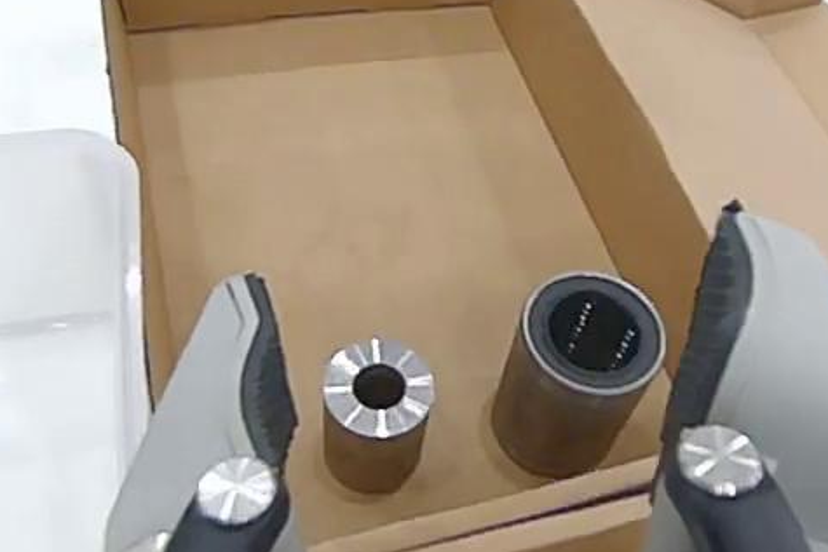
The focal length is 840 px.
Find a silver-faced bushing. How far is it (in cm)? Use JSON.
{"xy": [379, 417], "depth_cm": 28.4}
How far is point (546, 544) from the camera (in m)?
0.256
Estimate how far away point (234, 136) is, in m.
0.406
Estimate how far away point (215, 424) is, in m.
0.100
